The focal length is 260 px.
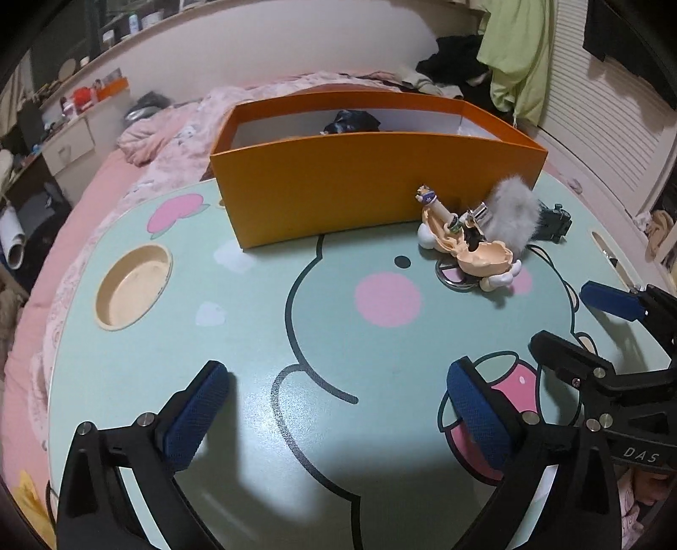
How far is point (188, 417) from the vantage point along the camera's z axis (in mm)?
70

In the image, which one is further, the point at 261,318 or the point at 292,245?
the point at 292,245

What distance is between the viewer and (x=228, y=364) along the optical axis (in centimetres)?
11.4

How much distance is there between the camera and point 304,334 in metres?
0.12

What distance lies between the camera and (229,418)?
98mm

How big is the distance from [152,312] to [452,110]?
0.32m

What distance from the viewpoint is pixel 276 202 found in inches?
5.29

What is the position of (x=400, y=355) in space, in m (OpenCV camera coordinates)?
(0.029, 0.032, 0.117)

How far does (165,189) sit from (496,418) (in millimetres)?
524

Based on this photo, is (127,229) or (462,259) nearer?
(462,259)

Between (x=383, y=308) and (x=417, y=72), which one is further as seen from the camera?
(x=417, y=72)

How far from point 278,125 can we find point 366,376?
0.21m

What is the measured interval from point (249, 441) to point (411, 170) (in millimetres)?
159

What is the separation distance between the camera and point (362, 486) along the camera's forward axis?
3.22 inches

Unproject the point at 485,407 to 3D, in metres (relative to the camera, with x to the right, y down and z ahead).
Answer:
(0.050, 0.040, 0.071)

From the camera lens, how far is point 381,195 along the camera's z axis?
0.476 feet

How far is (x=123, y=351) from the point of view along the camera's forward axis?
0.11 meters

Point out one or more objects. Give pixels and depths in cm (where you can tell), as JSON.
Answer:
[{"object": "table", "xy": [339, 339], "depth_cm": 12.2}, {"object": "grey fluffy pom-pom", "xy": [514, 216], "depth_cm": 13.5}, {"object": "small figurine keychain", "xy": [461, 248], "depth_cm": 14.1}, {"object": "pink quilt", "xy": [178, 127]}, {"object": "black toy car", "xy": [554, 222], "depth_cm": 15.4}, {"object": "orange box", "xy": [372, 186], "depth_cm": 13.9}]
